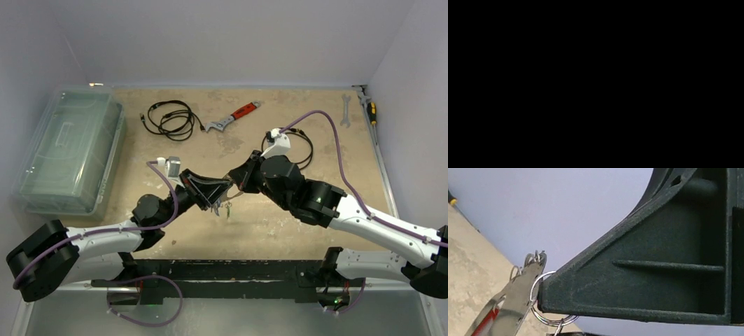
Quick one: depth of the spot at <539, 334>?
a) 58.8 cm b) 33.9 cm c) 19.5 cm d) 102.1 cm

a) 58.8 cm

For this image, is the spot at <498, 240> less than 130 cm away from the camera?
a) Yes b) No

a) Yes

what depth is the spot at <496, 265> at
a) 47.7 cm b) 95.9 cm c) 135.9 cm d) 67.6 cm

d) 67.6 cm

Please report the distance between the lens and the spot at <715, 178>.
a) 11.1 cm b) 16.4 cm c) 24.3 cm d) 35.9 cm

b) 16.4 cm

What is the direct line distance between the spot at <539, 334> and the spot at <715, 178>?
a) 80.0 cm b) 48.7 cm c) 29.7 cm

b) 48.7 cm

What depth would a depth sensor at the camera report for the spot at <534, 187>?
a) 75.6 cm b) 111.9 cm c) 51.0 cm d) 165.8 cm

a) 75.6 cm

